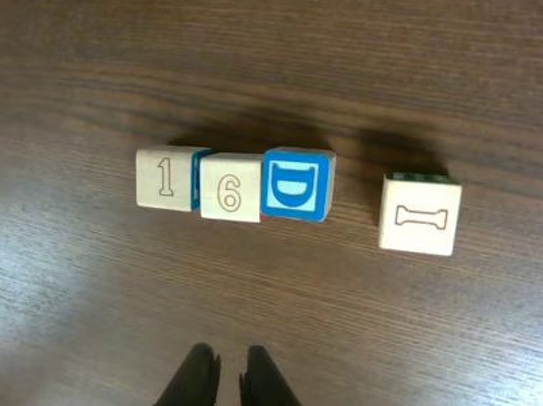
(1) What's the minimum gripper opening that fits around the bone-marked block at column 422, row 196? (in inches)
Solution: Probably around 1.2 inches.
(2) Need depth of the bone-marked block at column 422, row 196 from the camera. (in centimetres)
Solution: Roughly 18.2 centimetres.
